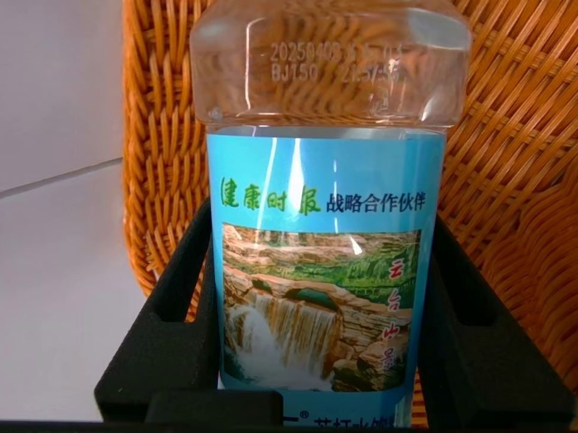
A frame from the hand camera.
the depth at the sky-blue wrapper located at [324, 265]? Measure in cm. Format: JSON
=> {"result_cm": 8.1}
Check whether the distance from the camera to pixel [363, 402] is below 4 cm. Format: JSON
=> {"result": false}
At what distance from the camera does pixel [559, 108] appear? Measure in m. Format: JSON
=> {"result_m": 0.141}
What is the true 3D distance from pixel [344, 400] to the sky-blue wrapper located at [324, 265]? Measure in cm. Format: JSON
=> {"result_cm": 3.3}
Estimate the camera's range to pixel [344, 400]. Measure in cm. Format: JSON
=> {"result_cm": 8.8}
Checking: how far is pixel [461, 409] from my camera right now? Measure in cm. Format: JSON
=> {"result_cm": 7.3}
